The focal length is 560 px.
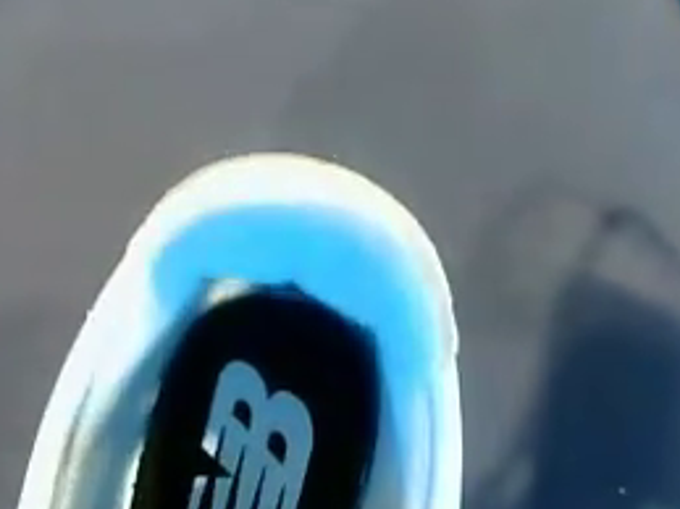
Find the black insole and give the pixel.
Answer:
(258, 426)

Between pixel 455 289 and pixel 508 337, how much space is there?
0.088 feet

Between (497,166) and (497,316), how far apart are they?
0.210 ft

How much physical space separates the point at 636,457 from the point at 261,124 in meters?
0.202

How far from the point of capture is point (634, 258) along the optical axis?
0.227m

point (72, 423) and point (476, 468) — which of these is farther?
point (476, 468)

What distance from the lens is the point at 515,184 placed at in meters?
0.224

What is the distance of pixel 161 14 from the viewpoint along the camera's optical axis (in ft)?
0.731

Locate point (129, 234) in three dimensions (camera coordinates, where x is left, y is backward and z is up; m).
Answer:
(0.073, -0.186, 0.009)

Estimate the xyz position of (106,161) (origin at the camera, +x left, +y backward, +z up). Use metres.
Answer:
(0.086, -0.195, 0.038)

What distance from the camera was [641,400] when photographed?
20.6 cm

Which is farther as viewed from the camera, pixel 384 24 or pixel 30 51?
pixel 384 24

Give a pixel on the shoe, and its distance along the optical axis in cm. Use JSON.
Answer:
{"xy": [61, 497], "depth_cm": 8.5}

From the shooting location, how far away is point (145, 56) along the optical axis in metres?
0.214

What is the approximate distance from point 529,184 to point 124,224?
161 mm

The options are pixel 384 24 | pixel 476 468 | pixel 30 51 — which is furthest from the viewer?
pixel 384 24

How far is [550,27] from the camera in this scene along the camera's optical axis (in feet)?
0.870

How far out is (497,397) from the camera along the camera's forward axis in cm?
19.3

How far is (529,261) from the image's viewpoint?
213mm
